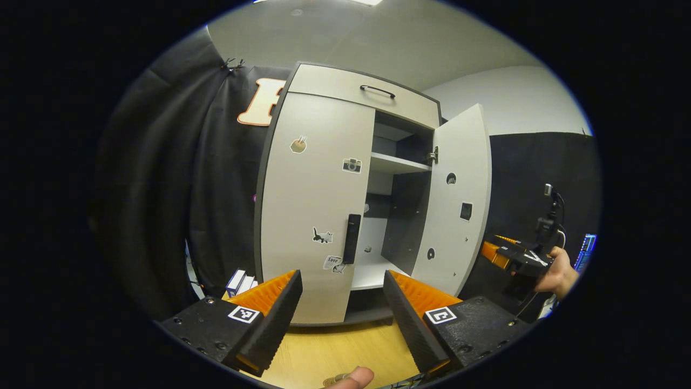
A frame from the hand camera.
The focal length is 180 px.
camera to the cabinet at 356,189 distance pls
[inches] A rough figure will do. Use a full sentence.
Measured from the camera, the cabinet at 356,189 is 16 in away.
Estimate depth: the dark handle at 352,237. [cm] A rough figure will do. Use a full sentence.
The estimated depth of the dark handle at 352,237 from the camera is 38 cm.
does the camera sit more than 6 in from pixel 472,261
yep
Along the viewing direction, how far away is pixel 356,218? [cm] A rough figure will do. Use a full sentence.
Pixel 356,218 lies at roughly 38 cm from the camera.
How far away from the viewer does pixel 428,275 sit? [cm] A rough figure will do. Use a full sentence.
Pixel 428,275 lies at roughly 42 cm from the camera.
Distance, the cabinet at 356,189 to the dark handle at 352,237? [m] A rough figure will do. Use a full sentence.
The actual distance between the cabinet at 356,189 and the dark handle at 352,237 is close to 0.13 m.
